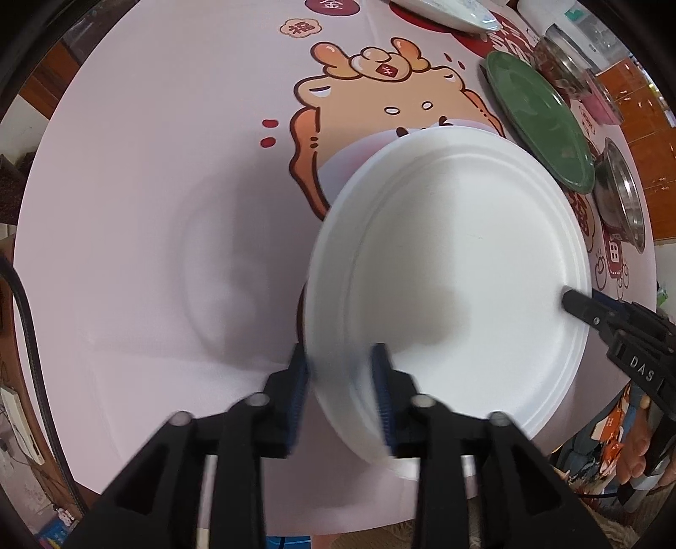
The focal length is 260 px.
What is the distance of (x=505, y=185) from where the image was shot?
136 mm

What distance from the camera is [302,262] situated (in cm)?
13.2

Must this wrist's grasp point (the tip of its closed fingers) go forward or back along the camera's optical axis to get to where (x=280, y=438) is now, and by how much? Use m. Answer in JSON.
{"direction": "back", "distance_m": 0.064}

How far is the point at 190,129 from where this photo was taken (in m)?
0.122

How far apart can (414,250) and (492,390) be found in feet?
0.382

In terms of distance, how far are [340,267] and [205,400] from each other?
104mm

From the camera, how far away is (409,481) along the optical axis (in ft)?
0.454

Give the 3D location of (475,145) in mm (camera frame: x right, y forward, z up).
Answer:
(83, 122, 84)

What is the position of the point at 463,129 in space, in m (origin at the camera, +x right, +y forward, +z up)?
(0.074, 0.118, 0.091)

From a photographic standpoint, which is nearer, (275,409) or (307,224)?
(275,409)

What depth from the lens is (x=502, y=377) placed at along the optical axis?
0.494 ft

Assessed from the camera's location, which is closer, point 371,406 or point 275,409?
point 275,409

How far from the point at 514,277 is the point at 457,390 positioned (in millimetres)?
85

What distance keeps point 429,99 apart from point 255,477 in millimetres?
228

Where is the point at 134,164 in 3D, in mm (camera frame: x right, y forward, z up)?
(-130, 116, 79)

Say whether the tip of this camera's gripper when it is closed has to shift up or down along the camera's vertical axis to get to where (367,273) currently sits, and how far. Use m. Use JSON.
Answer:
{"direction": "up", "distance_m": 0.041}

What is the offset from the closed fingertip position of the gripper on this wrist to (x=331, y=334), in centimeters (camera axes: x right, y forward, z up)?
(-0.2, -1.5, 1.3)

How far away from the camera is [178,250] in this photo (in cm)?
12.2

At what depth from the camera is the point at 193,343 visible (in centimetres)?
12.2

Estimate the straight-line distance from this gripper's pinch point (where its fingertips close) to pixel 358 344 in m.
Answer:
0.013

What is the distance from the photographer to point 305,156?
0.133 metres

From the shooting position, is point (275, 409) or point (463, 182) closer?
point (275, 409)

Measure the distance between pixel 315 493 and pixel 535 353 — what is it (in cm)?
19.3

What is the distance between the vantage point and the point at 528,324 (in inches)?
6.01

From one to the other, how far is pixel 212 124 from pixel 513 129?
244mm
